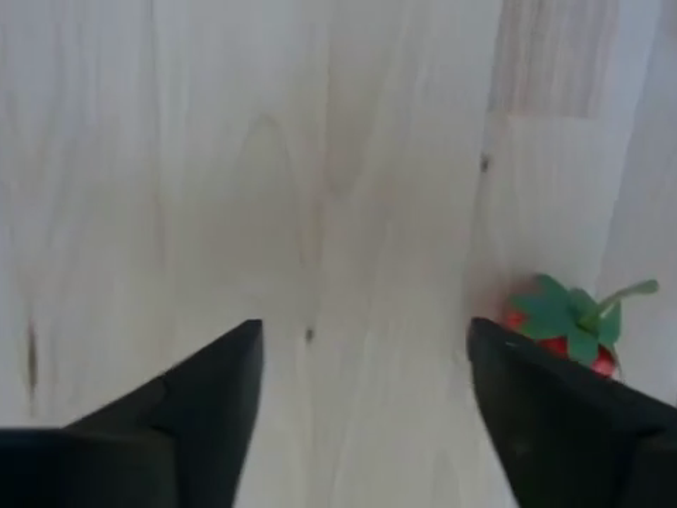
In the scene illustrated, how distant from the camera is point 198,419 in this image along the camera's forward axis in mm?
75

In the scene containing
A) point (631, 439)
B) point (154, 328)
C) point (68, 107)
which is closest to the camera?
point (631, 439)

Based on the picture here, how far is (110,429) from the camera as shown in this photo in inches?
2.18

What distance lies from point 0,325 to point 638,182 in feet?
0.66

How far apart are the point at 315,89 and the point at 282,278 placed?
2.18 inches

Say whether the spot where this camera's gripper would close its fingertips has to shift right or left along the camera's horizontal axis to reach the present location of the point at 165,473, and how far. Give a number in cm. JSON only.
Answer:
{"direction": "left", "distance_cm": 2.9}

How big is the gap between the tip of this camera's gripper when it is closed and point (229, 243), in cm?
4.9

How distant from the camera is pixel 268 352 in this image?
14.5 centimetres

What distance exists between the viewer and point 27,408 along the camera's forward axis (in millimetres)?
139

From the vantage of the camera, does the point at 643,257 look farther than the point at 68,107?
Yes

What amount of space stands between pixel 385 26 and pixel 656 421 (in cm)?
10.7

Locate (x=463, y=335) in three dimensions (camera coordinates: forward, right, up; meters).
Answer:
(0.153, 0.041, -0.027)

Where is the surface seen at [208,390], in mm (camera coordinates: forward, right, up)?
(76, -22, -23)

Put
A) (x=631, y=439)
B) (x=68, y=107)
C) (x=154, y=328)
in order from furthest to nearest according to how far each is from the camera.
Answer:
1. (x=154, y=328)
2. (x=68, y=107)
3. (x=631, y=439)

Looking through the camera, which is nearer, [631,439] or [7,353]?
[631,439]

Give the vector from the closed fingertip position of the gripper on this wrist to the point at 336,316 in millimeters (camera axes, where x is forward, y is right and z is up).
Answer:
(35, -4, 0)

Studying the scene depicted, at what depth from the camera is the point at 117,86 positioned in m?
0.12

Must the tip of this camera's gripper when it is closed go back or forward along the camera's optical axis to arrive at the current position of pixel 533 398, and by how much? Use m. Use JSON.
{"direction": "back", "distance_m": 0.030}

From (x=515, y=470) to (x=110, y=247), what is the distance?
0.12 m

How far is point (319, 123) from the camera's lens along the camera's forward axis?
12.8 centimetres

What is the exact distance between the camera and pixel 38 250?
0.13 meters

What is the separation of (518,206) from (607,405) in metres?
0.09

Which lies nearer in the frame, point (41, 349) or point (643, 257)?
point (41, 349)

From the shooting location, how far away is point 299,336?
14.5 centimetres

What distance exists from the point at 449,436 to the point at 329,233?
0.09 m

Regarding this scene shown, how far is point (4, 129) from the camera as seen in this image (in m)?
0.12

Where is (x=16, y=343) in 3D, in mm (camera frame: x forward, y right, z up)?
(132, -98, -27)
